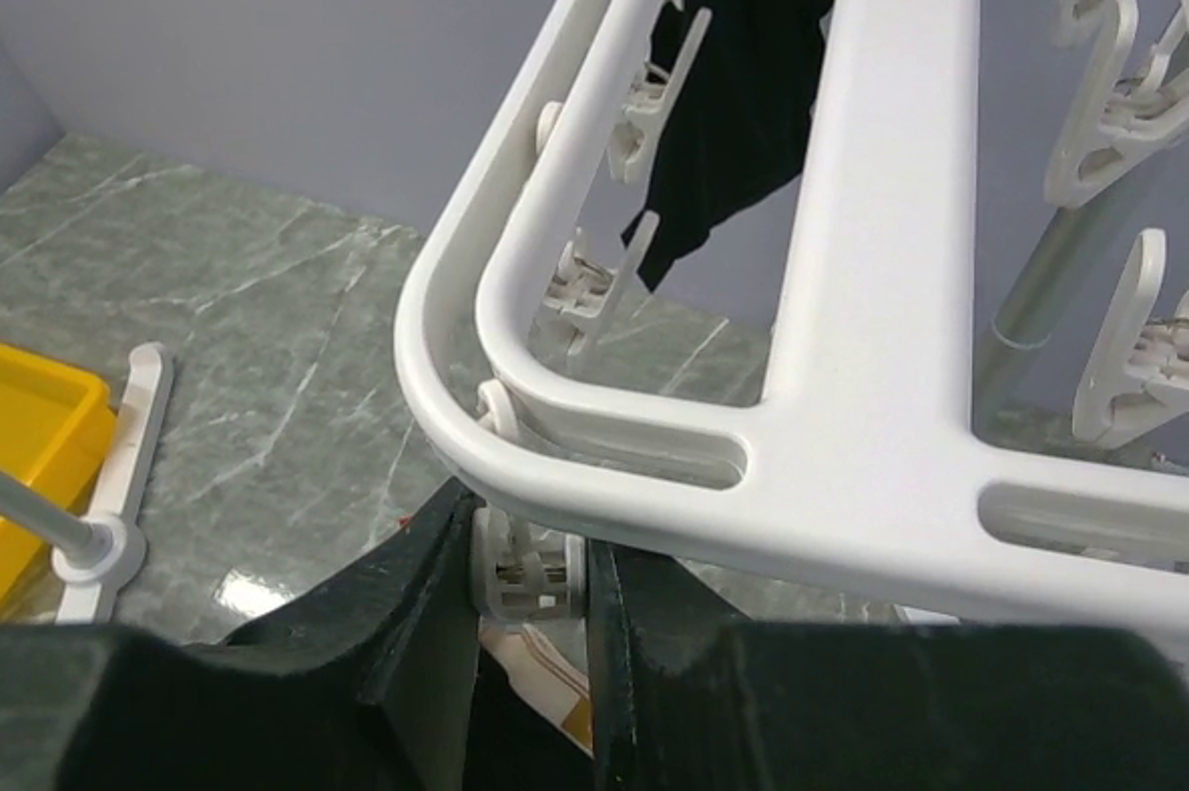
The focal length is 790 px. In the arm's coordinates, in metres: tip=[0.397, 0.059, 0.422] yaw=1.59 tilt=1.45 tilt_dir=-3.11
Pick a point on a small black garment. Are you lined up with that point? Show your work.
Small black garment: pixel (736, 135)
Where the gripper would land if it went straight down: (532, 488)
Offset right in the image ≈ 0.059 m
Offset up in the image ≈ 0.154 m
Image right, in the arm's axes = (cos(yaw), sin(yaw)) = (cos(1.59), sin(1.59)) = (-0.019, 1.000)
Image up, in the arm's axes = (-sin(yaw), cos(yaw)) = (-1.000, -0.019)
Move = offset right · image right + offset up · image up = 0.059 · (-0.019, 1.000) + 0.154 · (-1.000, -0.019) = (-0.155, 0.056) m
Goal = tip + move = (0.397, 0.059) + (-0.155, 0.056) = (0.242, 0.115) m
Distance to move = √((-0.155)² + 0.056²) = 0.165 m
Lined up (within 0.02 m)? 0.165 ≥ 0.02, so no
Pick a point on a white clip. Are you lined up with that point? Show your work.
White clip: pixel (1141, 394)
Where the gripper would land if it went straight down: (532, 488)
Offset right in the image ≈ 0.129 m
Offset up in the image ≈ 0.027 m
Image right, in the arm's axes = (cos(yaw), sin(yaw)) = (cos(1.59), sin(1.59)) = (-0.019, 1.000)
Image up, in the arm's axes = (-sin(yaw), cos(yaw)) = (-1.000, -0.019)
Move = offset right · image right + offset up · image up = 0.129 · (-0.019, 1.000) + 0.027 · (-1.000, -0.019) = (-0.029, 0.128) m
Goal = tip + move = (0.397, 0.059) + (-0.029, 0.128) = (0.368, 0.187) m
Distance to move = √((-0.029)² + 0.128²) = 0.131 m
Lined up (within 0.02 m)? 0.131 ≥ 0.02, so no
